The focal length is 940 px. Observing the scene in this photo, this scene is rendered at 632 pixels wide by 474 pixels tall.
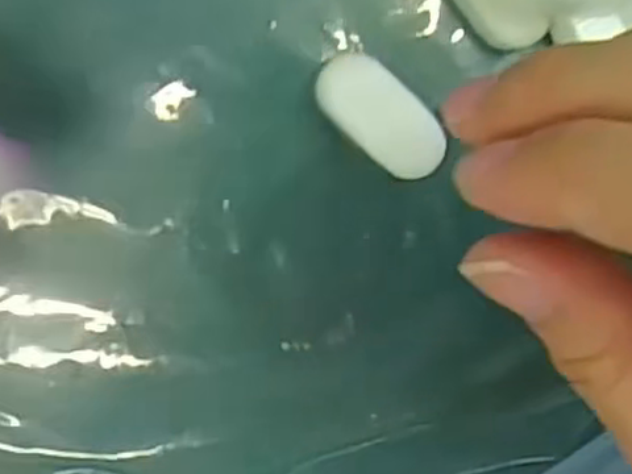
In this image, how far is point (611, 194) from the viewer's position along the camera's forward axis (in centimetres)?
12.1

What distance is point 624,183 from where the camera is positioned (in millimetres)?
120

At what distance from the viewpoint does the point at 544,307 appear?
0.475ft

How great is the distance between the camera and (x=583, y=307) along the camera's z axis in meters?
0.14

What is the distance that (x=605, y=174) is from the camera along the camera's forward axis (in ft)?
0.40
